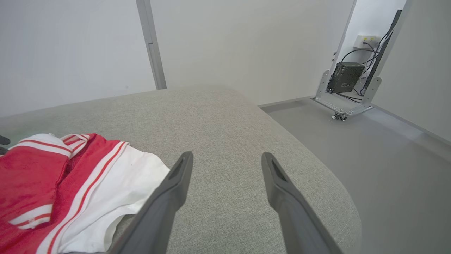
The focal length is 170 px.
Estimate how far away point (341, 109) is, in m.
1.062
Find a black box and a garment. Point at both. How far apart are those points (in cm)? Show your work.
Black box: pixel (343, 75), depth ≈ 114.7 cm
Garment: pixel (52, 183), depth ≈ 18.3 cm
Difference across the image ≈ 106.7 cm
Depth difference = 114.7 − 18.3 = 96.4 cm
Distance = √(difference across the image² + depth difference²) = √(106.7² + 96.4²) = 143.8 cm
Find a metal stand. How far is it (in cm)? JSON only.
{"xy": [347, 109], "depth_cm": 106.0}
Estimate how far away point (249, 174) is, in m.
0.248
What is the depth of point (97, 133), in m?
0.294
